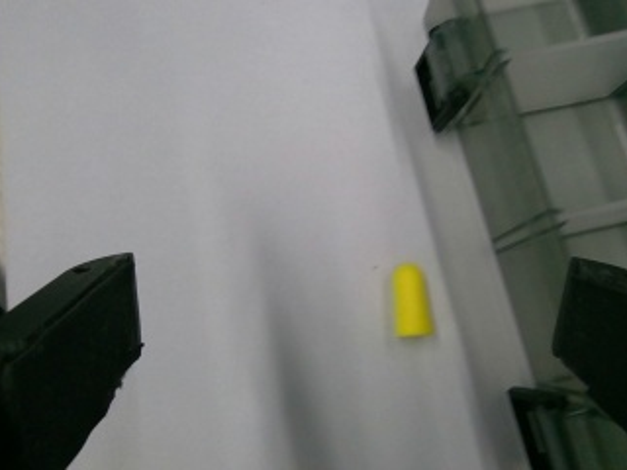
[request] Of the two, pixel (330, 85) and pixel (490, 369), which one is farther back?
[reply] Pixel (330, 85)
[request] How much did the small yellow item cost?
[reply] I can't tell from the photo.
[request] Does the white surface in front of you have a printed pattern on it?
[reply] No, the white surface is plain, with only soft shadows and faint creases.
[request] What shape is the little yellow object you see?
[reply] It is a short cylinder with one rounded end.
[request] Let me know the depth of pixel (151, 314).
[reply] About 14.9 centimeters
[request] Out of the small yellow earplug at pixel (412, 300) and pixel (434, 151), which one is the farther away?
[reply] Pixel (434, 151)
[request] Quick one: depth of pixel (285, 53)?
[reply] About 17.1 centimeters
